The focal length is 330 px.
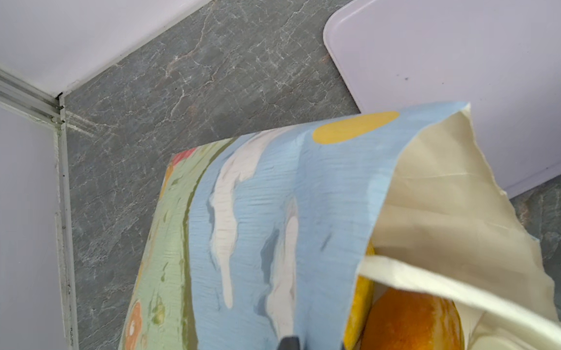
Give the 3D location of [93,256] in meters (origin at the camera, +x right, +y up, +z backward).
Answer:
(-0.243, -0.100, -0.451)

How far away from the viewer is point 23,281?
1.543 feet

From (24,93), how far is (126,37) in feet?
0.620

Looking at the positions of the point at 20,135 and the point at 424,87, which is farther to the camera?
the point at 20,135

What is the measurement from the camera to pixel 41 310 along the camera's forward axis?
0.474 m

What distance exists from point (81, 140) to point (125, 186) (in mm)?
130

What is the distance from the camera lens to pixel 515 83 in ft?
0.987

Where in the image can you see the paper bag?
(250, 236)

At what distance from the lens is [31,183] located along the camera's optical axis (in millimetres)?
536

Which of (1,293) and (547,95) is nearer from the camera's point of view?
(547,95)

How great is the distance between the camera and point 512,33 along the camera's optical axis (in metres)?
0.313

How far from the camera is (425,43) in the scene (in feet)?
1.139

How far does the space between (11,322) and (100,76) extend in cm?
34.4

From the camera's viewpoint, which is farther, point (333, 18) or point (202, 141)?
point (202, 141)

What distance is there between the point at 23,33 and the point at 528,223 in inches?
26.53

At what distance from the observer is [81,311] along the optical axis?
1.424ft

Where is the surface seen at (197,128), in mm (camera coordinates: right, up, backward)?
(-108, 58, -444)

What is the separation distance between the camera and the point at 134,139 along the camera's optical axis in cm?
48.3
